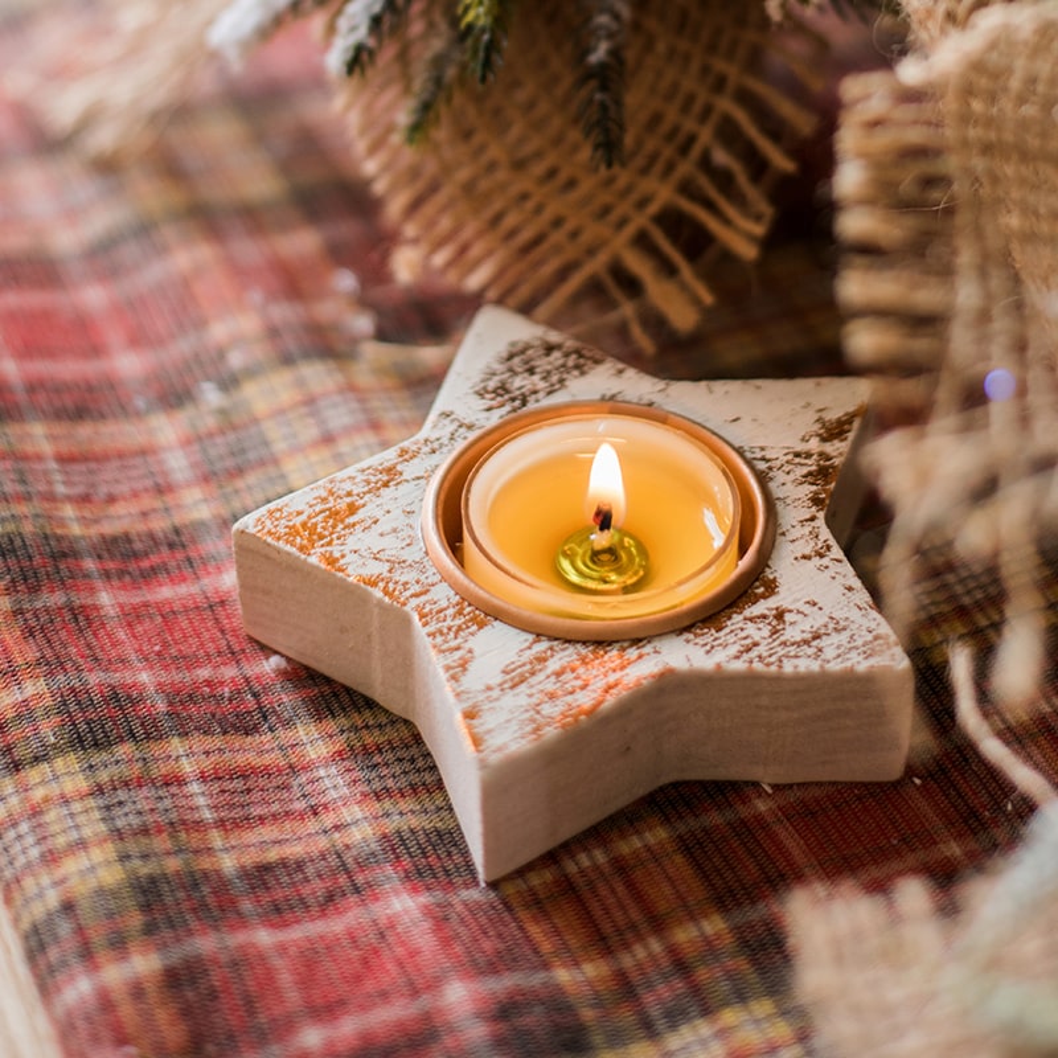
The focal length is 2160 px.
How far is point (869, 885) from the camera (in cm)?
28.1
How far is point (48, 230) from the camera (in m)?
0.389
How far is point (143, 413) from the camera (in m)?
0.351
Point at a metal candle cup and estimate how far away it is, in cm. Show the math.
Position in the image: (548, 500)
Edges: (423, 516), (773, 521)
Apparent span = √((773 − 423)² + (521 − 516)²) = 350 px
True span ≈ 4.9 cm
Depth = focal length × true span / apparent span = 2160 × 4.9 / 350 = 30.2 cm
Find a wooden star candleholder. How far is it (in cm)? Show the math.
Position in the image: (552, 679)
Edges: (240, 568), (890, 631)
Apparent span = √((890 − 240)² + (631 − 568)²) = 653 px
True span ≈ 8.7 cm
Depth = focal length × true span / apparent span = 2160 × 8.7 / 653 = 28.8 cm
